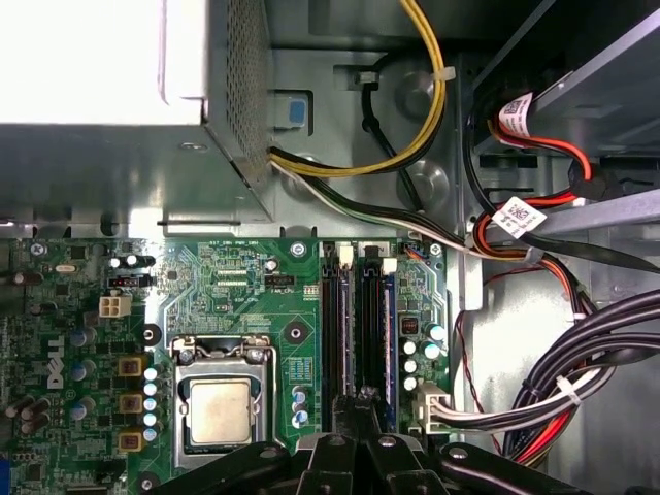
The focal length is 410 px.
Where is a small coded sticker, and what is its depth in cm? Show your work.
Pixel: (517, 217)
Endpoints: (503, 206), (533, 229)
Apparent size = √((533 − 503)² + (229 − 206)²) = 38 px
Physical size ≈ 1.3 cm
Distance from the camera = focal length × physical size ÷ apparent size = 410 × 1.3 ÷ 38 = 14.0 cm
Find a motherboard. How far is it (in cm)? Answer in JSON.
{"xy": [157, 356], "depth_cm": 20.7}
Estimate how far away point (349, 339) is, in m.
0.207
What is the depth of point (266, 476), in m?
0.097
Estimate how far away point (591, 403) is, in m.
0.238
